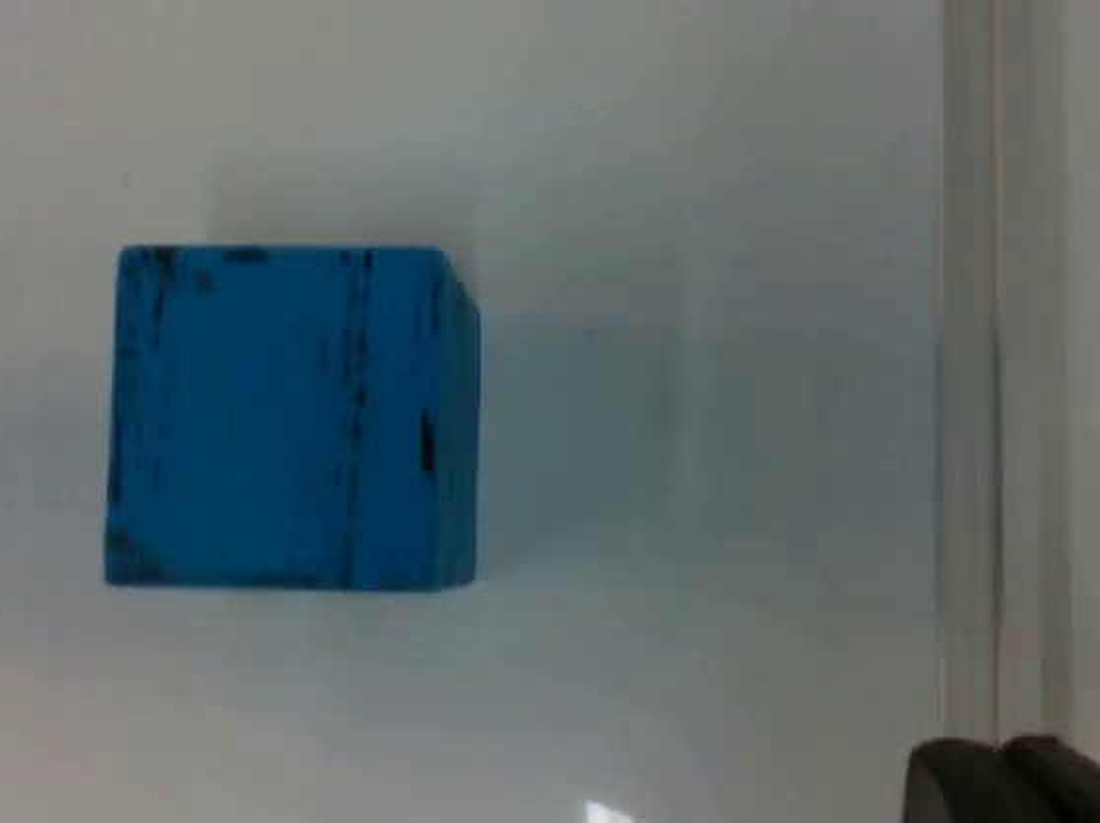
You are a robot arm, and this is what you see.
Before the grasp: does the blue cube fit within a 0.08 m grip aperture? Answer: yes
how far away is the blue cube from the camera in this shot
Tell me briefly. Answer: 0.175 m.
